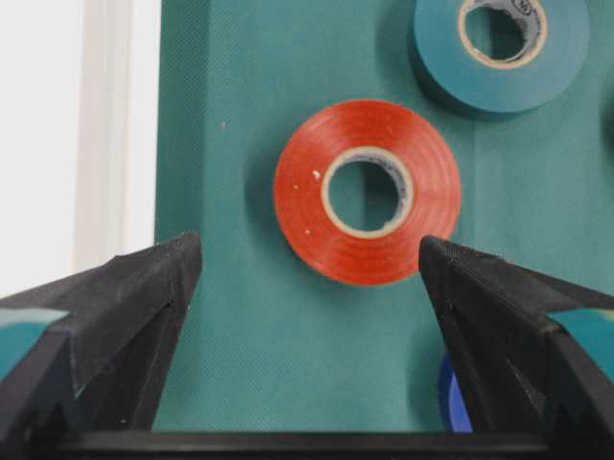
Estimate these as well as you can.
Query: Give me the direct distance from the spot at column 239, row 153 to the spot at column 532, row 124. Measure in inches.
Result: ~5.0 inches
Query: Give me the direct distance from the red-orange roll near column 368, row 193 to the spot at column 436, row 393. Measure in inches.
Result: ~3.5 inches
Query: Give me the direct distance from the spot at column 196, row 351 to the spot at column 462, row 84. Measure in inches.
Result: ~6.1 inches
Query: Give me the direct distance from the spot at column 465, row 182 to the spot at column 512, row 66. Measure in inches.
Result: ~2.0 inches
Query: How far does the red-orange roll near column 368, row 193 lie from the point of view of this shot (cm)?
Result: ~26.0 centimeters
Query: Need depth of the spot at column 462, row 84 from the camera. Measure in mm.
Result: ~248 millimeters
